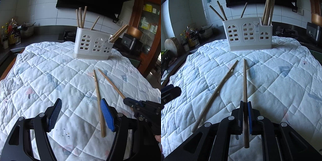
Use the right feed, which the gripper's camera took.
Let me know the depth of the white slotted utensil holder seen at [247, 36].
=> 26.3 centimetres
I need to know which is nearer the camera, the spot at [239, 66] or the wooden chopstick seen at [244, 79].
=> the wooden chopstick seen at [244, 79]
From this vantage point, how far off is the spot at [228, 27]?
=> 24.5 centimetres
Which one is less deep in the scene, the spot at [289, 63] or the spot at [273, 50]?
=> the spot at [289, 63]
